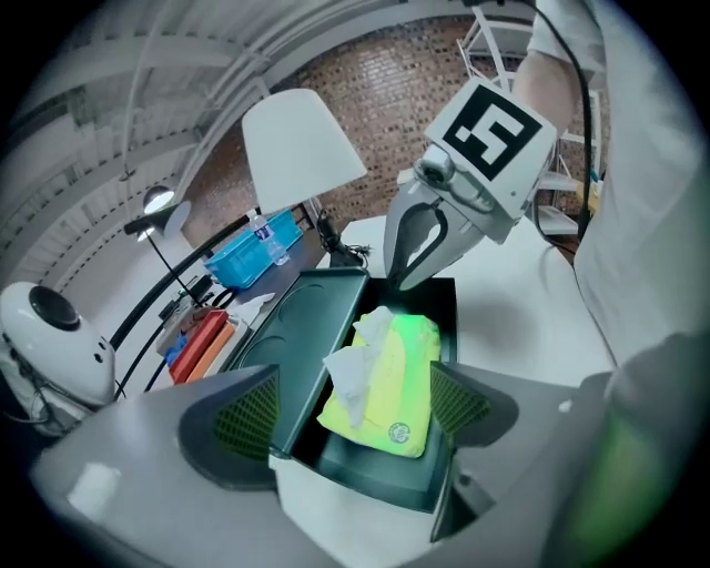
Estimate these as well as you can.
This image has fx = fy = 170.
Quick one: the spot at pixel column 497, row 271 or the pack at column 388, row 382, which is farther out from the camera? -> The spot at pixel column 497, row 271.
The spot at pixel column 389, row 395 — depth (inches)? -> 4.7 inches.
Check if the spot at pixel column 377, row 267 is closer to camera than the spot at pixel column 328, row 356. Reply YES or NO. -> NO.
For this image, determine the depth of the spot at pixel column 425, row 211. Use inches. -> 6.8 inches.
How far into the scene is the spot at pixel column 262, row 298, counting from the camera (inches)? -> 17.2 inches.
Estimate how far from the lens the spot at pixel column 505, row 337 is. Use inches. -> 6.7 inches.
